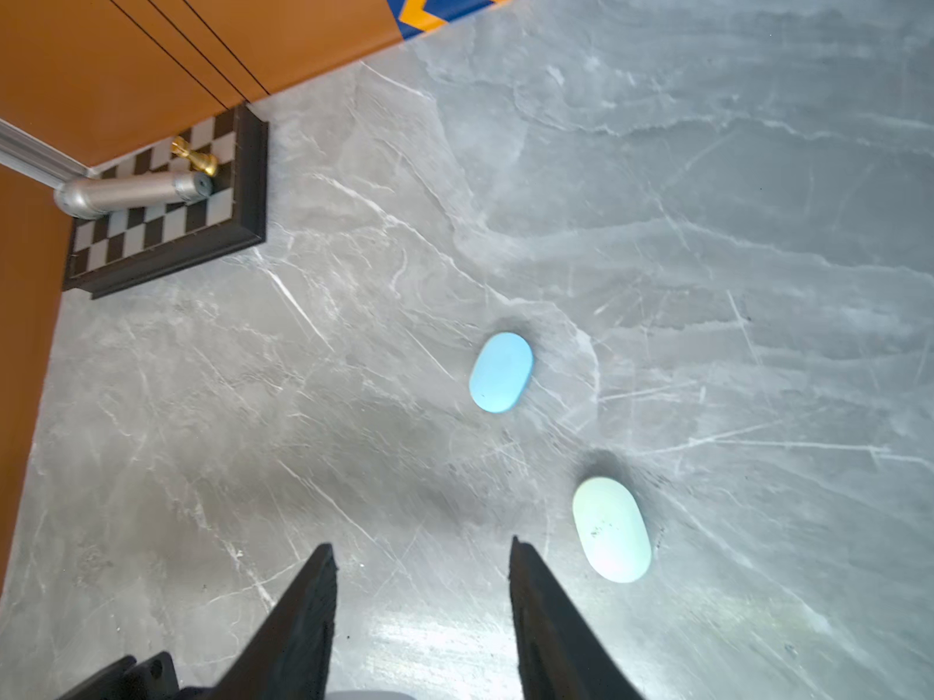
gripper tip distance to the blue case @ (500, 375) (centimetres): 21
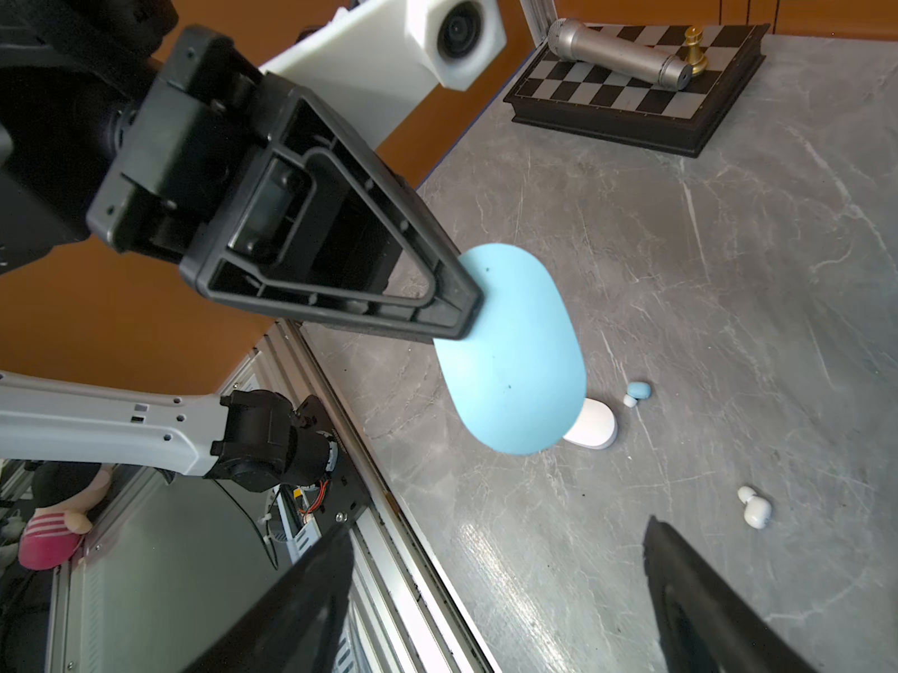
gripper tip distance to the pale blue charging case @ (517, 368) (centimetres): 4
